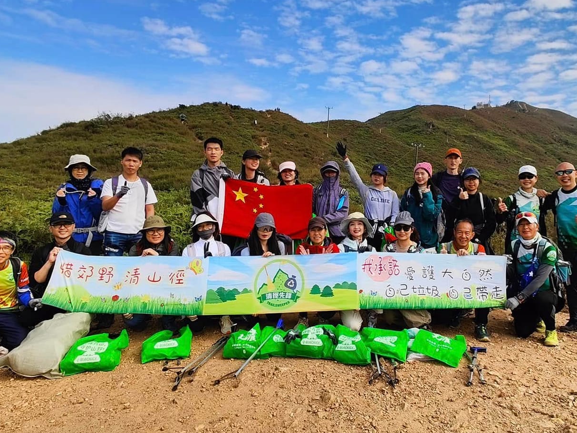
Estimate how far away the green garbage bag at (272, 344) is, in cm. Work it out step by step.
Edges: (273, 328), (273, 356)
Real size ≈ 32.1 cm
Apparent size = 356 − 328 = 28 px
Focal length ≈ 410 px
Depth = focal length × real size / apparent size = 410 × 32.1 / 28 = 470.0 cm
